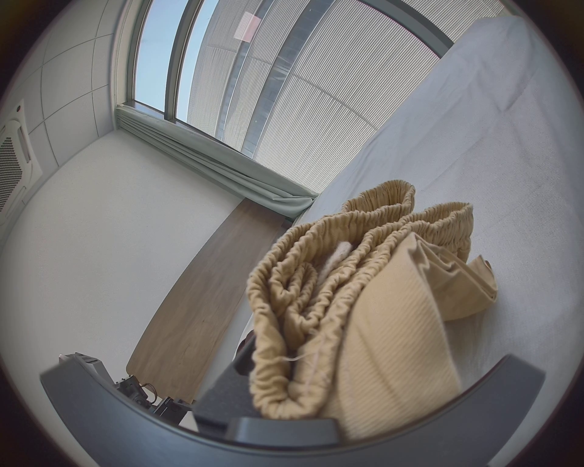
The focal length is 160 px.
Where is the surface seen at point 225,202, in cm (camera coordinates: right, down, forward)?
(-54.2, -25.9, 122.2)

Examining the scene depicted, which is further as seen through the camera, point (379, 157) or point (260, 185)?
point (260, 185)

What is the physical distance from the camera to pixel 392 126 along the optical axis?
1.689ft

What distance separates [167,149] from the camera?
109.7 cm

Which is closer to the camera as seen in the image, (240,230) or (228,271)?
(228,271)

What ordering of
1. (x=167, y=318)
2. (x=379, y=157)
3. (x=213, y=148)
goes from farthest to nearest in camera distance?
(x=213, y=148) → (x=167, y=318) → (x=379, y=157)

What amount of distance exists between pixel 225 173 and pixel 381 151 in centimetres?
106.6

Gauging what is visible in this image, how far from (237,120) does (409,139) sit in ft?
3.81

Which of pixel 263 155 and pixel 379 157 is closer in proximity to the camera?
pixel 379 157

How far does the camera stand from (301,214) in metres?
1.19

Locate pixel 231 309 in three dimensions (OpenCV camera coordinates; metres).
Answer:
(-0.347, 0.437, 0.822)

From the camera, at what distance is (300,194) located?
1162mm

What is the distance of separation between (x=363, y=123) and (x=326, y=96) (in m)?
0.28

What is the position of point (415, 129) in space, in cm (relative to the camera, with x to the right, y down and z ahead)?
(37.0, -31.2, 33.9)

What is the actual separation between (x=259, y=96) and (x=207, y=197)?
85.9 centimetres

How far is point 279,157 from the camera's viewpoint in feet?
3.60

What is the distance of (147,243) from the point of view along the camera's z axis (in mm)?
804

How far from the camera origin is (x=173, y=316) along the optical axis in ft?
2.19

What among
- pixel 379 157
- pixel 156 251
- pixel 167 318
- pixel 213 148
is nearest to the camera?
pixel 379 157

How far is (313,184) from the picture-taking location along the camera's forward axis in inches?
45.58

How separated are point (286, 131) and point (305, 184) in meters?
0.41

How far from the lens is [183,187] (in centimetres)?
112.9

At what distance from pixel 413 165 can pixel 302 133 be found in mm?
853
